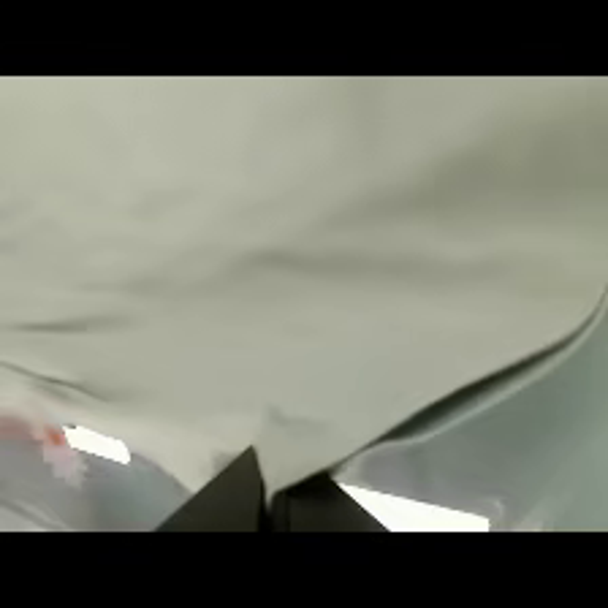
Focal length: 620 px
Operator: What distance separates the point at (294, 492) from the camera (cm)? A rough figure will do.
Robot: 15
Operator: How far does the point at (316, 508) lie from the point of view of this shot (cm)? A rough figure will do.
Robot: 14
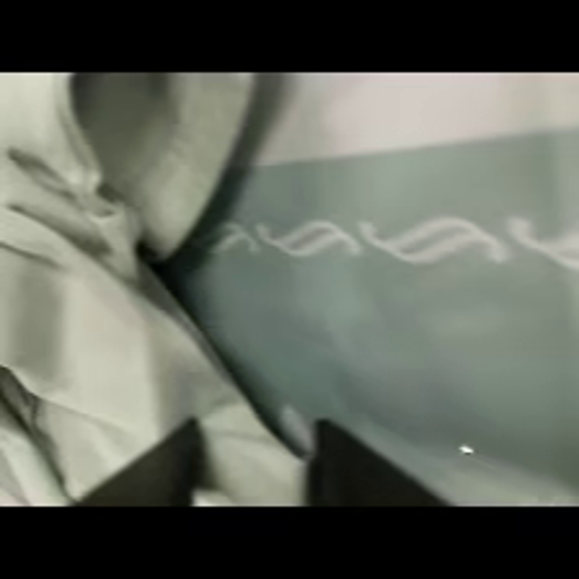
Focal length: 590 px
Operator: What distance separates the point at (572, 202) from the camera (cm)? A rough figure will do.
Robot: 12
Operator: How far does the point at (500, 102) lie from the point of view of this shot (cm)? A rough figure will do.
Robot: 12
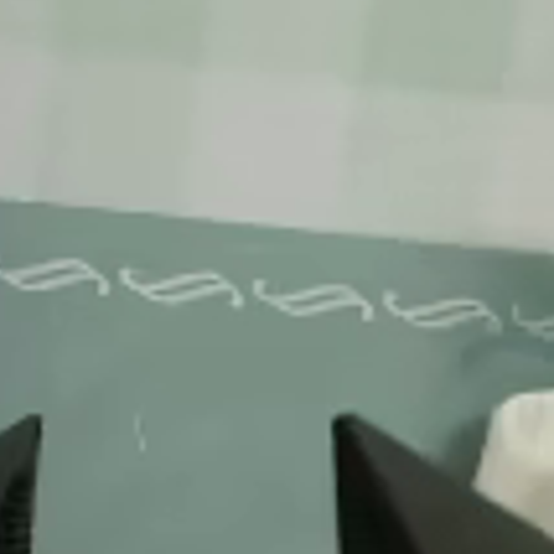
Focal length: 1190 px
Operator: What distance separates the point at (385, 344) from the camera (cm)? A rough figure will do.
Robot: 35
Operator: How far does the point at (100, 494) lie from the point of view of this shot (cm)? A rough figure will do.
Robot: 34
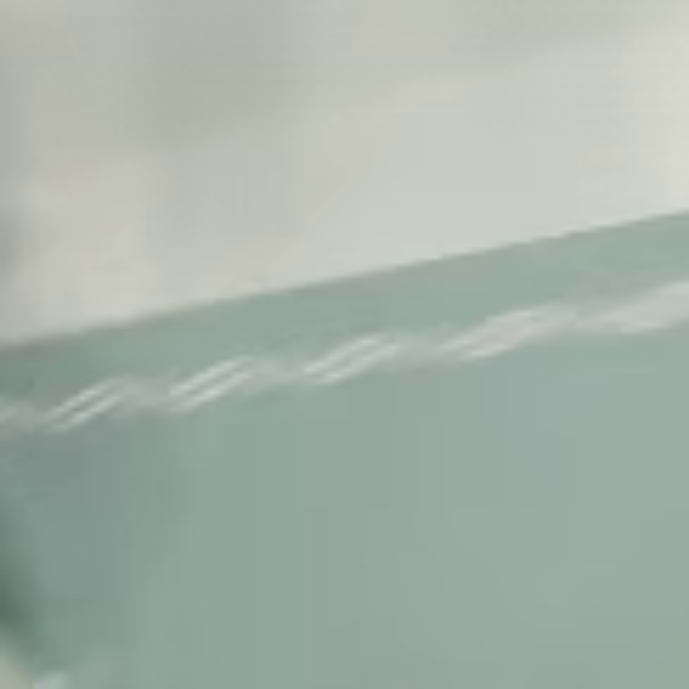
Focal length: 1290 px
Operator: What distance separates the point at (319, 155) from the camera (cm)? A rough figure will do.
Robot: 33
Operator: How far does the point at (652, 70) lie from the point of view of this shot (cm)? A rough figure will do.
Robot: 30
